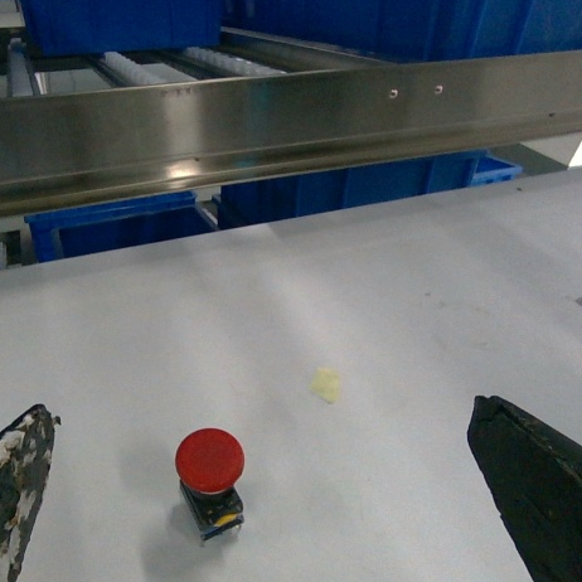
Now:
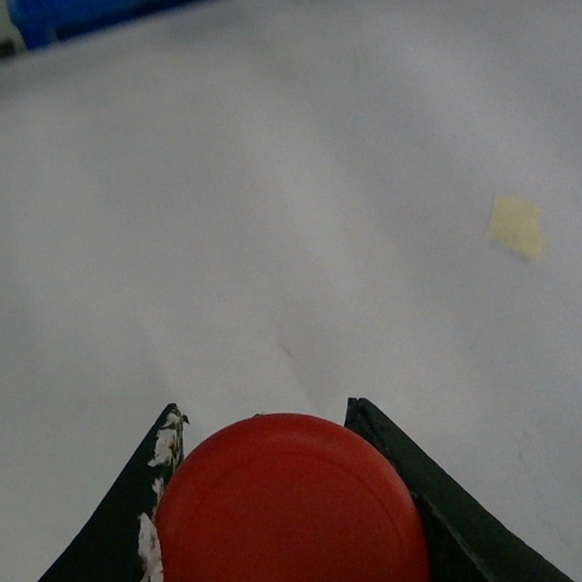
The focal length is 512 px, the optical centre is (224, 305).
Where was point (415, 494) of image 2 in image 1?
on the gripper
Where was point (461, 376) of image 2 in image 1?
[283, 463]
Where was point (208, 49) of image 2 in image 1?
[162, 269]
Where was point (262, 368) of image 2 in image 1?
[169, 453]
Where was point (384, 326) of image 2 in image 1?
[243, 434]
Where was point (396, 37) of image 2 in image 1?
[275, 272]
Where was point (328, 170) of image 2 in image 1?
[224, 345]
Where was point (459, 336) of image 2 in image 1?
[284, 442]
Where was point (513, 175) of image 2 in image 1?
[329, 356]
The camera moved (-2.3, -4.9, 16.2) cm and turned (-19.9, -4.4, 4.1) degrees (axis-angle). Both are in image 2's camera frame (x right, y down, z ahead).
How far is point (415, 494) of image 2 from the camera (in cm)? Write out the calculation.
Same point in image 1: it moves with the camera, so can't triangulate
Depth ≈ 7.6 cm
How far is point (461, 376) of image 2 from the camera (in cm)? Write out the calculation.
Same point in image 1: (283, 463)
Lens distortion: small
With the camera's turn undone = (283, 463) rotated by (19.9, 4.4, -4.1) degrees = (325, 275)
Parallax in x = 325 − 461 = -136 px
Pixels from centre = 325 − 224 = 101 px
Depth = (focal length × move right − pixels from centre × move ahead) ÷ parallax = (512 × (-2.3) − 101 × 16.2) ÷ (-136) = (-1177.6 − 1636.2) ÷ (-136) = -2813.8 ÷ (-136) = 20.7 cm
